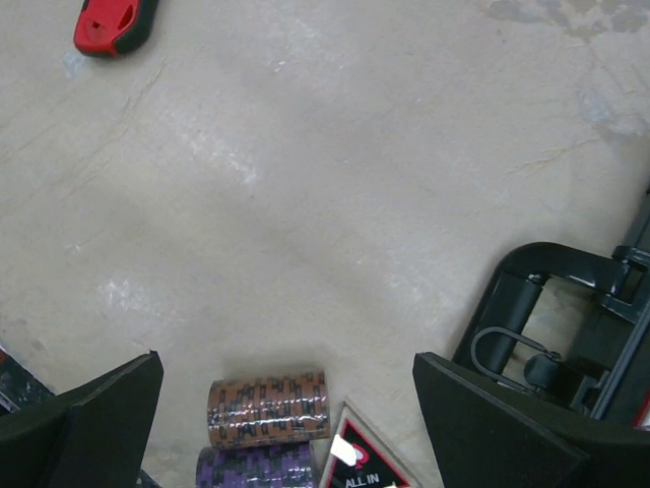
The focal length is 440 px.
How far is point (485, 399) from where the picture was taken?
0.311 ft

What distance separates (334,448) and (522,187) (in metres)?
0.197

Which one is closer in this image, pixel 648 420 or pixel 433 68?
pixel 648 420

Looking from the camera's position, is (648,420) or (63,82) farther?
(63,82)

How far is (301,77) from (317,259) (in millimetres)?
115

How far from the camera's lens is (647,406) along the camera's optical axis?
22.1 cm

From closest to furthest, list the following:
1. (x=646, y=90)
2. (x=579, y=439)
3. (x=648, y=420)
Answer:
(x=579, y=439) → (x=648, y=420) → (x=646, y=90)

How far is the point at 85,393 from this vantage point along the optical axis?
0.093m

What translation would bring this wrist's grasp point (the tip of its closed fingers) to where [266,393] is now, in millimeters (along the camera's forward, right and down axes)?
(99, -20, 46)

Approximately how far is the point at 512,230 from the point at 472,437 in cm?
20.0

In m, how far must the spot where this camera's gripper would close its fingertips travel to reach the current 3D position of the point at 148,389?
0.044

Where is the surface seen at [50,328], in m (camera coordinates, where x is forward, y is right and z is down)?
(0.279, -0.183, 0.057)

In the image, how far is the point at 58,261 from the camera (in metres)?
0.279

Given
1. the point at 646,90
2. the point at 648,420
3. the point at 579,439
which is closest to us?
the point at 579,439

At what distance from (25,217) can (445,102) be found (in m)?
0.282

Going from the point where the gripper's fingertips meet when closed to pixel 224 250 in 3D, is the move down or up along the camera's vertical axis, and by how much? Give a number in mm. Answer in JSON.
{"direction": "up", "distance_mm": 34}

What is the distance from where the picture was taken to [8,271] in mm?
280

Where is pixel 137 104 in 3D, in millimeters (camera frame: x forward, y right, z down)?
(278, -122, -91)

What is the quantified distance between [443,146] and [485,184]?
0.035 m

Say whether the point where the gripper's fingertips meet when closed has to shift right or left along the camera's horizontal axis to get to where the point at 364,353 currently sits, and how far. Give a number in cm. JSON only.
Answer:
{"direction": "right", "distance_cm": 3.7}

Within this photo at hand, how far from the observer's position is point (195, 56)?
27.8cm

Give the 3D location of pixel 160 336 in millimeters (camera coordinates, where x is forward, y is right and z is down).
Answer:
(279, -107, 60)

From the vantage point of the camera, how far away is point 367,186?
0.277 meters

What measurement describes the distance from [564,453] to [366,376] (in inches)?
8.48

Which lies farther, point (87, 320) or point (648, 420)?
point (87, 320)

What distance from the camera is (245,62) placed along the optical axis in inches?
10.93

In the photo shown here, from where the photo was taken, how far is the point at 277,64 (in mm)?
278
